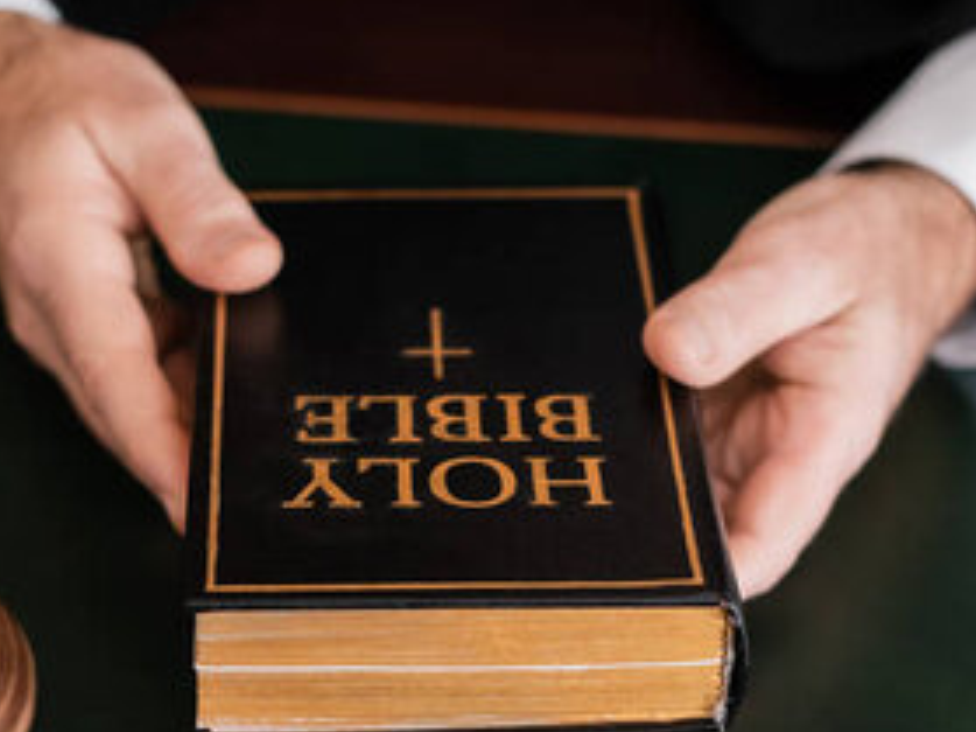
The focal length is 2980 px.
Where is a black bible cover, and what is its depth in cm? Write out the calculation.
Location: (456, 432)
Edge pixels: (211, 320), (722, 551)
Size in the image = √((722 - 211)² + (551 - 320)²) = 561 px
Real size ≈ 14.3 cm
Distance = focal length × real size / size in the image = 2980 × 14.3 / 561 = 76.0 cm
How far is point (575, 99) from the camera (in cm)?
102.8
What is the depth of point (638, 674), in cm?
72.9
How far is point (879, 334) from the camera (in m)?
0.845
